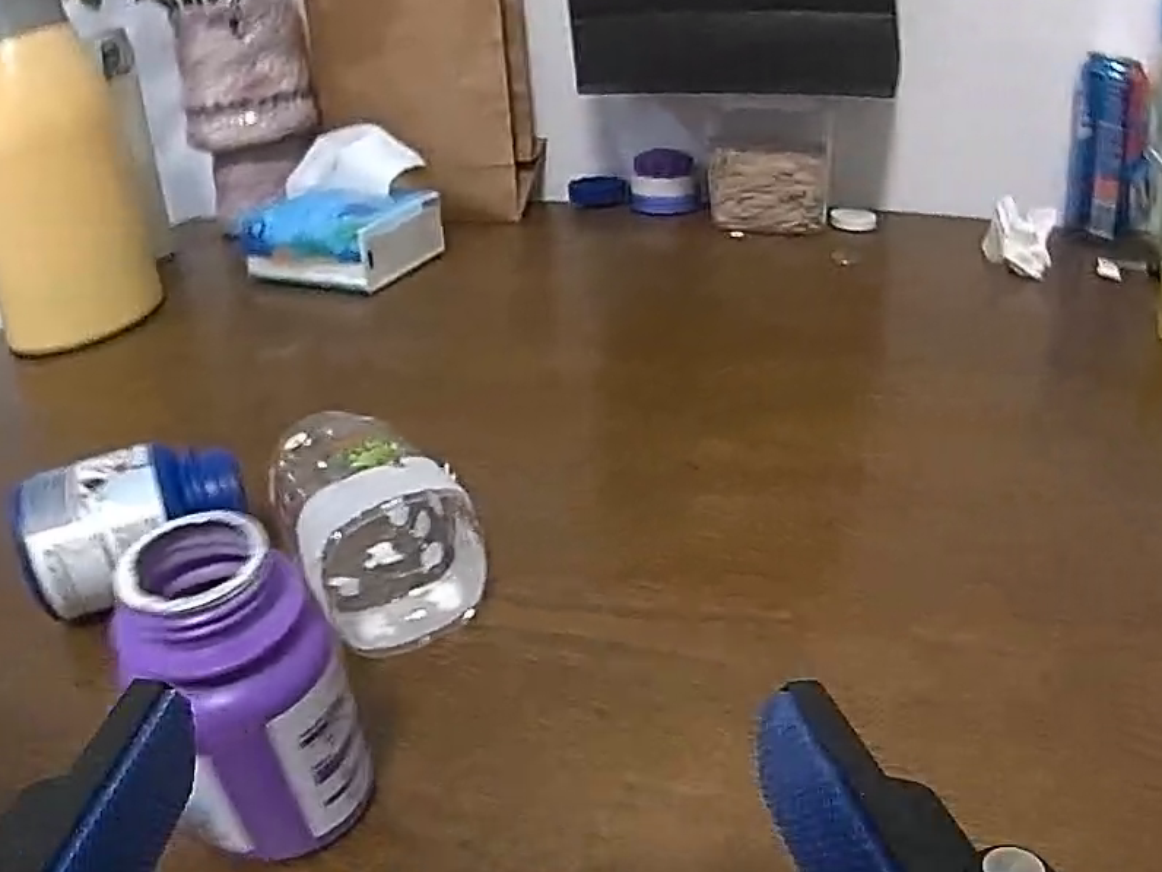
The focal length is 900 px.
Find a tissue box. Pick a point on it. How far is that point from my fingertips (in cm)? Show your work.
Where the fingertips would meet: at (482, 690), depth ≈ 12.9 cm
Tissue box: at (397, 243), depth ≈ 67.0 cm
Forward = object depth − fingertip depth = 67.0 − 12.9 = 54.1 cm
Right of the fingertips ≈ -6.0 cm
Down from the fingertips ≈ -18.8 cm
Straight-line distance = √(forward² + right² + down²) = √(54.1² + (-6.0)² + (-18.8)²) = 57.6 cm
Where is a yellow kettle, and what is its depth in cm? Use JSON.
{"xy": [40, 164], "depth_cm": 58.3}
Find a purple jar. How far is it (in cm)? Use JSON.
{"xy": [218, 618], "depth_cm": 21.4}
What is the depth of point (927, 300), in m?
0.551
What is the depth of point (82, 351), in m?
0.640
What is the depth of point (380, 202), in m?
0.660
